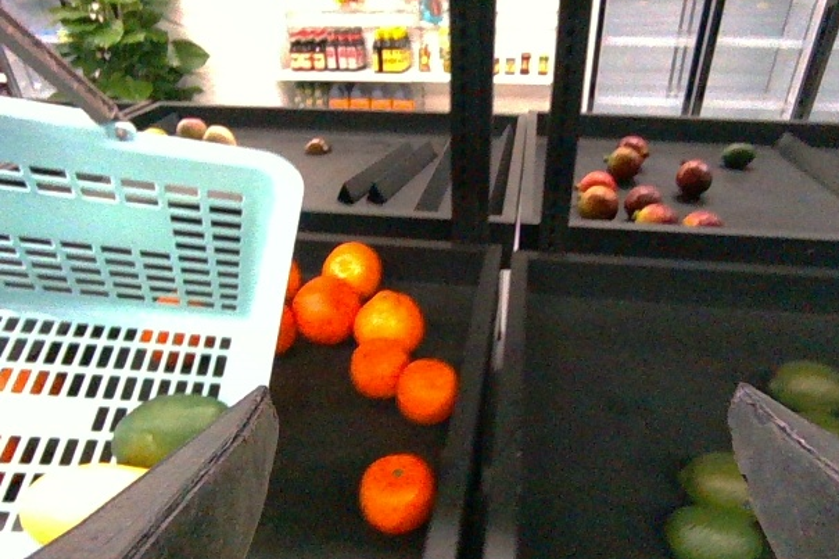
In this image, how far are the gripper's fingertips from the basket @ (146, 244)? [centimeters]
Answer: That's about 43.2 centimeters.
